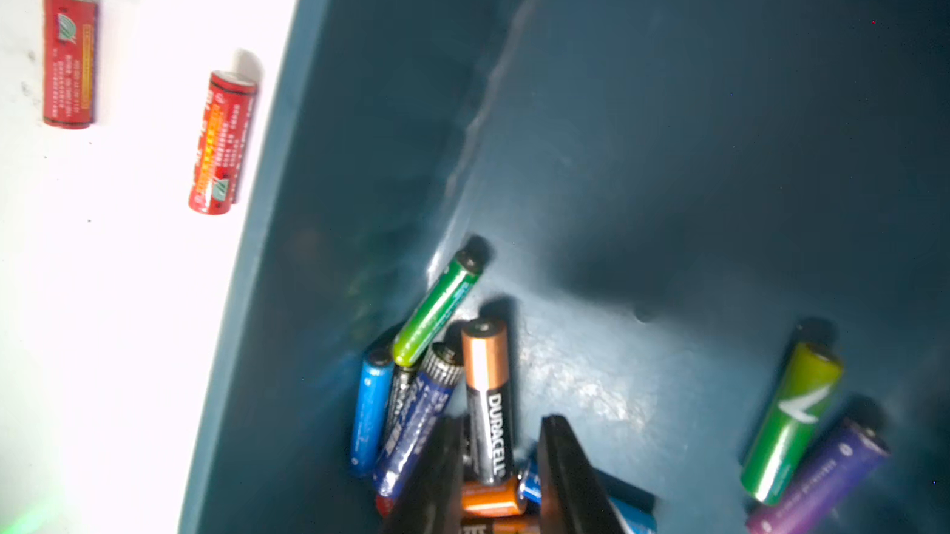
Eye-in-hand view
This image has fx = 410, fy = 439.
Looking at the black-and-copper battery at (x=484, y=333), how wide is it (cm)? approximately 1.4 cm
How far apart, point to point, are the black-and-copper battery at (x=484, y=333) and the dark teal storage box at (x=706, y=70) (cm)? approximately 9.2 cm
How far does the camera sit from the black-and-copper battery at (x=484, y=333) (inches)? approximately 4.9 in
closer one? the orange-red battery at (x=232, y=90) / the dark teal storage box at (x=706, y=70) the dark teal storage box
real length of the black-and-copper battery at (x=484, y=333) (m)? approximately 0.051 m
